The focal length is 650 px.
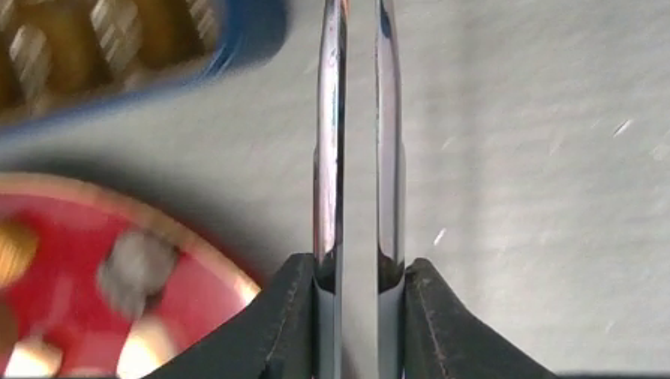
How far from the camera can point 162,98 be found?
0.300 m

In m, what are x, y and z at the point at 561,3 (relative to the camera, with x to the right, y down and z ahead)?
(0.086, -0.070, 0.240)

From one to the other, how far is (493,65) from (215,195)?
0.140 metres

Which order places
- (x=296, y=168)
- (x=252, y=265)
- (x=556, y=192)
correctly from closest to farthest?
(x=556, y=192) < (x=296, y=168) < (x=252, y=265)

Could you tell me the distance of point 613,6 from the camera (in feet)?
0.771

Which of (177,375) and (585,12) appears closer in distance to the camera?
(177,375)

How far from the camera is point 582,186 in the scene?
0.258 metres

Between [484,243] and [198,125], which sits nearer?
[484,243]

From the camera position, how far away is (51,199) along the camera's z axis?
0.329 meters

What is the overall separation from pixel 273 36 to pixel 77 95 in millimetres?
79

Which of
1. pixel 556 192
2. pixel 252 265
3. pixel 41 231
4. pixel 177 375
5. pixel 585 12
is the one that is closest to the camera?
pixel 177 375

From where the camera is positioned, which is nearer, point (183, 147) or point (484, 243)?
point (484, 243)

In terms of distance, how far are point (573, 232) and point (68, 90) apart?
0.212 metres

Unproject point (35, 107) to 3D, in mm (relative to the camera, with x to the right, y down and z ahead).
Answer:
(-115, -32, 256)

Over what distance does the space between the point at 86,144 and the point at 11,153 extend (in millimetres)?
45

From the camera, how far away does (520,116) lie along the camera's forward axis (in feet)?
0.842

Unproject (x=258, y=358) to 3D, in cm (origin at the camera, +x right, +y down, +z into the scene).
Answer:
(-1.0, 2.2, 8.6)

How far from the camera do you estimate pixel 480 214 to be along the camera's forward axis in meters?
0.273

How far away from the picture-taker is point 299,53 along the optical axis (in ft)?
0.902

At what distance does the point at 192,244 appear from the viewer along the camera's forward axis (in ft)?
0.956

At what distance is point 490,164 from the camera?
26.6 cm

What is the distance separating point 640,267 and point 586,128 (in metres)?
0.063

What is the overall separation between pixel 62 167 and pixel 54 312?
0.082 metres
